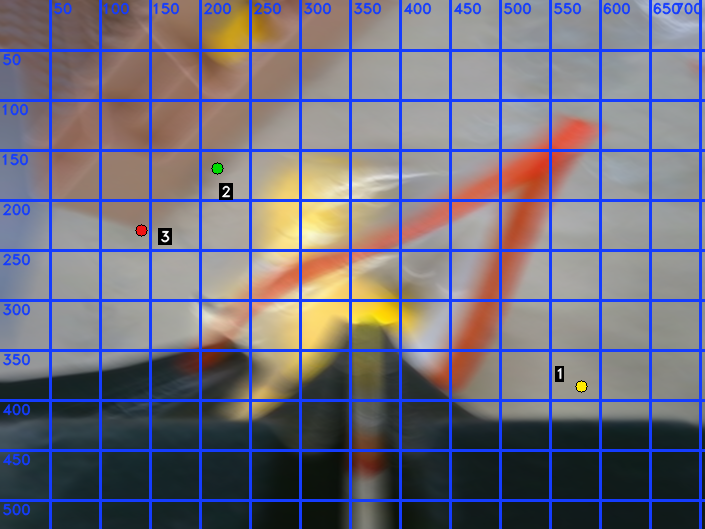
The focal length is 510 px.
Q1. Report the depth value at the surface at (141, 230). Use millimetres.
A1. Around 492 millimeters.

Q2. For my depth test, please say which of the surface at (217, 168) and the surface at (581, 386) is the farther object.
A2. The surface at (217, 168), I'd say.

